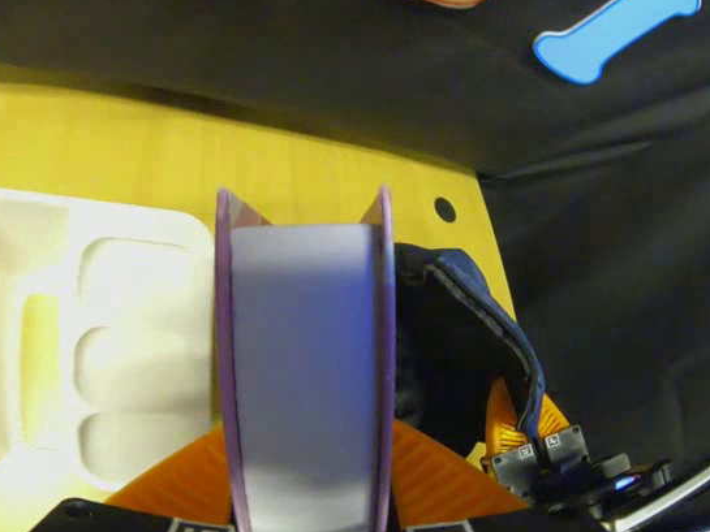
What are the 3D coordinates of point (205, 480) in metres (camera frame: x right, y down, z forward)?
(-0.038, 0.066, 0.092)

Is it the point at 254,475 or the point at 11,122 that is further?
the point at 11,122

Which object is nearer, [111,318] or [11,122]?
[111,318]

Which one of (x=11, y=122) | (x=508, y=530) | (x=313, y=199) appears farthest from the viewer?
(x=313, y=199)

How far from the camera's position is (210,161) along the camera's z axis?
488 mm

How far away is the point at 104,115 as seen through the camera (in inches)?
16.25

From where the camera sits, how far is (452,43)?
1.124 ft

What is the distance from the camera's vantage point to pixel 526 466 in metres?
0.285

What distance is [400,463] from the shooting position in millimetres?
104

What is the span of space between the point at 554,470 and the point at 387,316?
1.006 feet

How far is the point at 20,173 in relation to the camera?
34.1 centimetres

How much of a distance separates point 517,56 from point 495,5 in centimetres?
8.9

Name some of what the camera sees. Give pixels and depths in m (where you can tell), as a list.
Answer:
- white bookshelf (33,325): 0.313 m
- purple-covered book (306,351): 0.083 m
- dark blue schoolbag (456,312)
- yellow table (111,143): 0.415 m

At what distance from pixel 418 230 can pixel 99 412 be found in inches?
21.82

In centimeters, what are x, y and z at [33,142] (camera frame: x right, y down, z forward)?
(-36.8, -15.8, 35.5)

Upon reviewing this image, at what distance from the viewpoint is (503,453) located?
0.945 feet

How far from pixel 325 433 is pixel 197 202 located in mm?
444

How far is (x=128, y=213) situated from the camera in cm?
24.7
